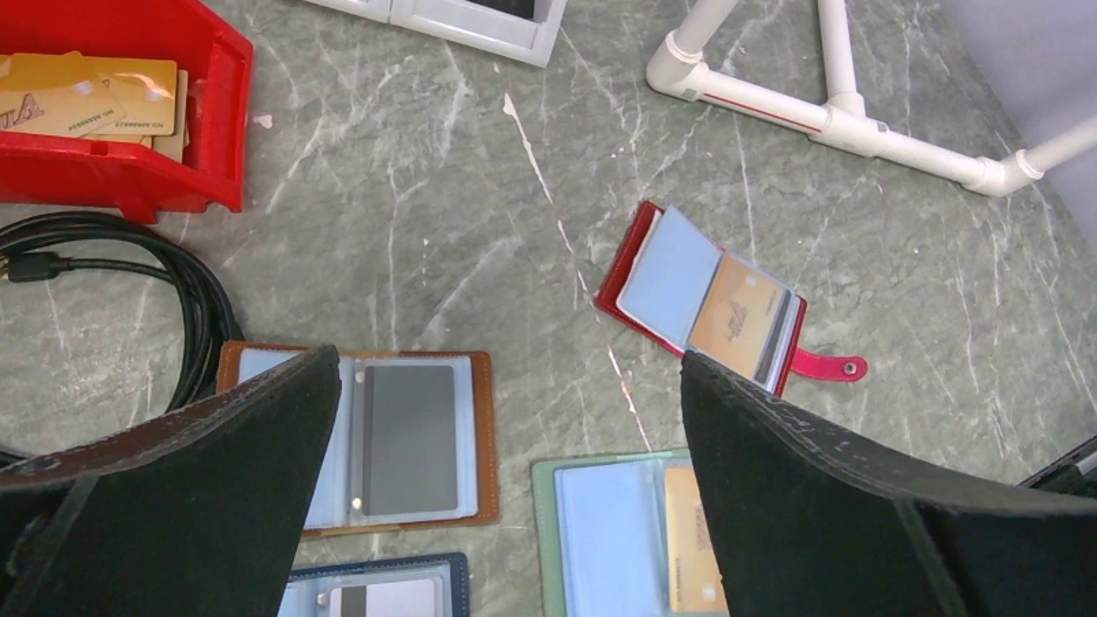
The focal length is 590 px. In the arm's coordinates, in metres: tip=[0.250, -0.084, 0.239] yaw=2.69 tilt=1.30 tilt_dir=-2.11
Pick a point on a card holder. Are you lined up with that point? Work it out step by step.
Card holder: pixel (353, 501)
Spot straight below the gripper: (409, 462)
Error right in the image ≈ -0.029 m
Error up in the image ≈ -0.023 m
Image right, in the arm's axes = (cos(yaw), sin(yaw)) = (cos(2.69), sin(2.69)) = (-0.900, 0.436)
Image up, in the arm's axes = (-sin(yaw), cos(yaw)) = (-0.436, -0.900)
Move = error right * image right + error up * image up = -0.029 * (-0.900, 0.436) + (-0.023) * (-0.436, -0.900) = (0.036, 0.008) m
Goal = tip + move = (0.250, -0.084) + (0.036, 0.008) = (0.286, -0.076) m
Length of the move = sqrt(0.036^2 + 0.008^2) = 0.037 m
Lined up (within 0.02 m)? 0.037 >= 0.02, so no
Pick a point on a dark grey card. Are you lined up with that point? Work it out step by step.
Dark grey card: pixel (411, 411)
Spot straight below the gripper: (409, 462)
Error right in the image ≈ -0.002 m
Error up in the image ≈ 0.029 m
Image right, in the arm's axes = (cos(yaw), sin(yaw)) = (cos(2.69), sin(2.69)) = (-0.900, 0.436)
Image up, in the arm's axes = (-sin(yaw), cos(yaw)) = (-0.436, -0.900)
Move = error right * image right + error up * image up = -0.002 * (-0.900, 0.436) + 0.029 * (-0.436, -0.900) = (-0.011, -0.027) m
Goal = tip + move = (0.250, -0.084) + (-0.011, -0.027) = (0.239, -0.111) m
Length of the move = sqrt((-0.011)^2 + (-0.027)^2) = 0.029 m
Lined up (within 0.02 m)? 0.029 >= 0.02, so no
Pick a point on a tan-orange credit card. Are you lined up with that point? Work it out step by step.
Tan-orange credit card: pixel (696, 582)
Spot straight below the gripper: (409, 462)
Error right in the image ≈ 0.185 m
Error up in the image ≈ -0.065 m
Image right, in the arm's axes = (cos(yaw), sin(yaw)) = (cos(2.69), sin(2.69)) = (-0.900, 0.436)
Image up, in the arm's axes = (-sin(yaw), cos(yaw)) = (-0.436, -0.900)
Move = error right * image right + error up * image up = 0.185 * (-0.900, 0.436) + (-0.065) * (-0.436, -0.900) = (-0.138, 0.139) m
Goal = tip + move = (0.250, -0.084) + (-0.138, 0.139) = (0.112, 0.055) m
Length of the move = sqrt((-0.138)^2 + 0.139^2) = 0.196 m
Lined up (within 0.02 m)? 0.196 >= 0.02, so no
